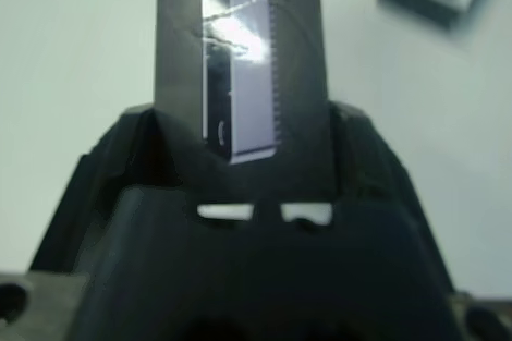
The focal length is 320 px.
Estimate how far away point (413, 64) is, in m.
0.182
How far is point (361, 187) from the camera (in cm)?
7.6
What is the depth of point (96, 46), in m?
0.213
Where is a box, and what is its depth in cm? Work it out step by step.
Pixel: (242, 92)
Edge pixels: (155, 50), (321, 36)
Apparent size = √((321 − 155)² + (50 − 36)²) = 167 px
Real size ≈ 5.4 cm
Distance from the camera = focal length × real size / apparent size = 320 × 5.4 / 167 = 10.3 cm
